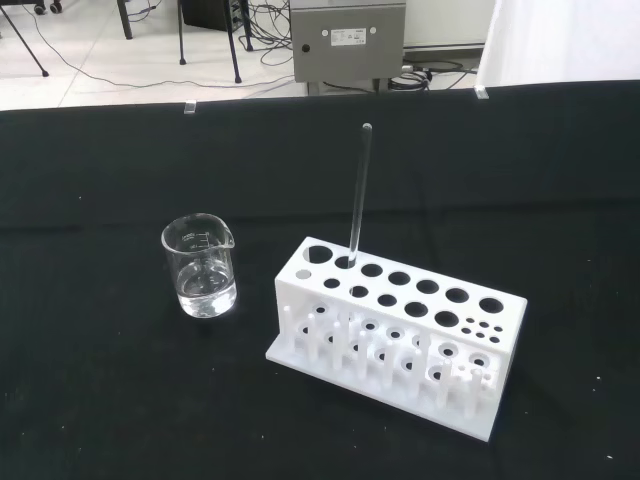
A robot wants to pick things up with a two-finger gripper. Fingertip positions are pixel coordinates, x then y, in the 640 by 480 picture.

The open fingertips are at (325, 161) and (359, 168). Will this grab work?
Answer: No

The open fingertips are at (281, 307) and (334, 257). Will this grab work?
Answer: No

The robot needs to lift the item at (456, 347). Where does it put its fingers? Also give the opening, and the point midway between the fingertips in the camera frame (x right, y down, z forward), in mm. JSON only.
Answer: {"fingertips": [[331, 195], [384, 142]], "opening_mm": 90, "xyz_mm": [30, -61, 505]}

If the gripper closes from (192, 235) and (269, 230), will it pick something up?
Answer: No

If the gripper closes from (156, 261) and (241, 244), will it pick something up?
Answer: Yes

